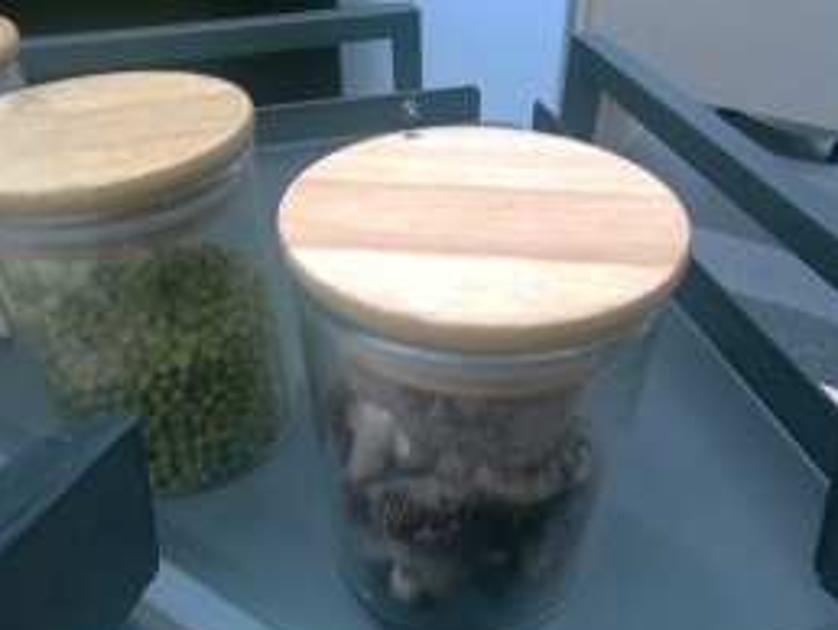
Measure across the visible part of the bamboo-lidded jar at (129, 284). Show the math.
Real span ≈ 5.4 cm
Endpoints: (5, 304), (268, 263)
Span in pixels = √((268 - 5)² + (304 - 263)²) = 266 px
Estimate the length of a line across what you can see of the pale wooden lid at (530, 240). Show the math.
Real span ≈ 6.0 cm
Endpoints: (284, 240), (686, 240)
Span in pixels = 686 - 284 = 402 px
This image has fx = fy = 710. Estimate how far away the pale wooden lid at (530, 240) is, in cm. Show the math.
Distance = focal length × real span / span in pixels = 710 × 6.0 / 402 = 10.6 cm
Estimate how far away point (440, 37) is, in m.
1.469
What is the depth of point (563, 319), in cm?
9.1
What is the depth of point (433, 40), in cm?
147.7
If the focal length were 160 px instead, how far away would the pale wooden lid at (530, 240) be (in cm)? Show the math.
Distance = focal length × real span / span in pixels = 160 × 6.0 / 402 = 2.4 cm
